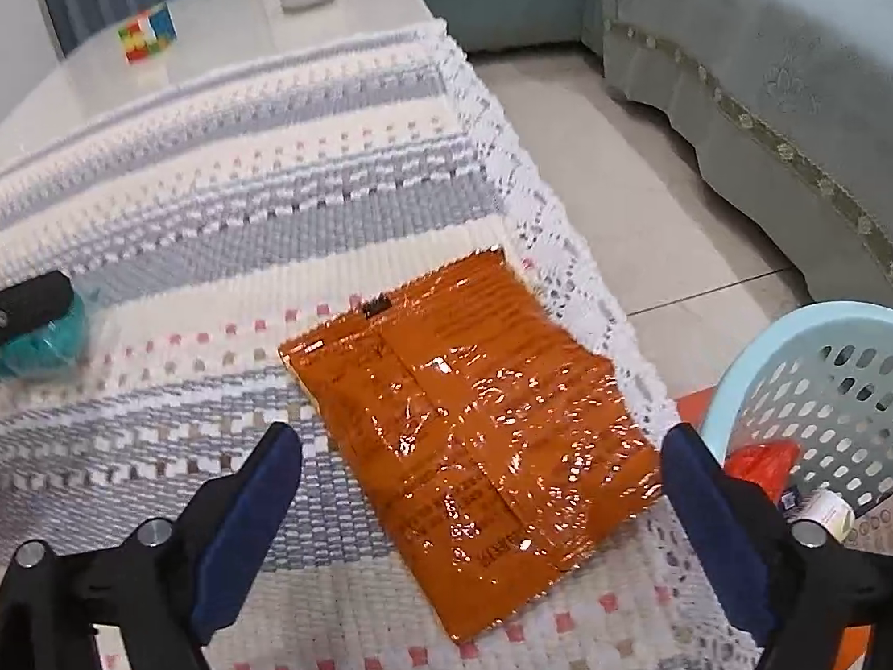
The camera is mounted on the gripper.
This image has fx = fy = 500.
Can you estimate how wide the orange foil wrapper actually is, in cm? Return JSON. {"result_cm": 8}
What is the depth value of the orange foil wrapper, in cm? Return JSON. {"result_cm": 13}
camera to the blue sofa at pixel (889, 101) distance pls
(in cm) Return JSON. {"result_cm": 40}
